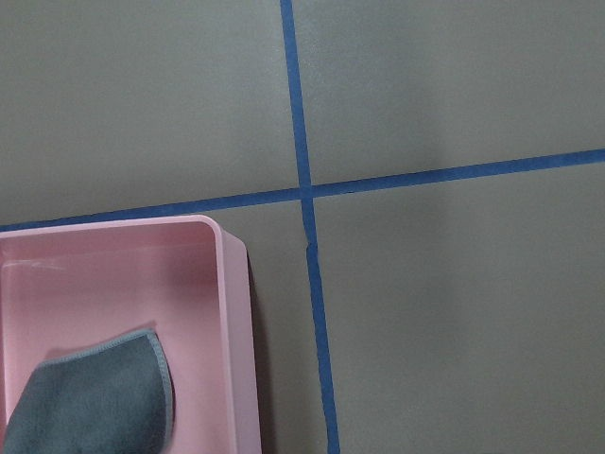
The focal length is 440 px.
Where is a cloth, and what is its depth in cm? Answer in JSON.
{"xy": [95, 403], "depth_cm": 34.5}
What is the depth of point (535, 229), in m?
0.348
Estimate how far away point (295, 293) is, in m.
0.363
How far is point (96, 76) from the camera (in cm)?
39.5
